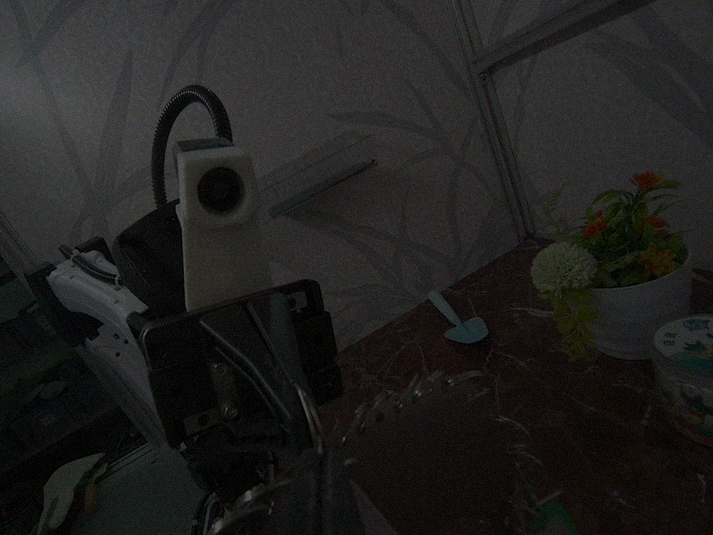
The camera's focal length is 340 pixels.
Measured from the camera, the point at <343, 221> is seven hundred ninety-four millimetres away.
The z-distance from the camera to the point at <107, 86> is six hundred one millimetres.
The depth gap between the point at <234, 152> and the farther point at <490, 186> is seven hundred twenty-four millimetres.
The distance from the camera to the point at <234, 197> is one hundred sixty-two millimetres.
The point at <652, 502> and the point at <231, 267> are four hundred twenty-five millimetres apart.
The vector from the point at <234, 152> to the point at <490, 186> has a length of eight hundred thirty millimetres.
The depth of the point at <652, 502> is three hundred forty millimetres.
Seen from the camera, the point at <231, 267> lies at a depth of one hundred seventy-five millimetres.
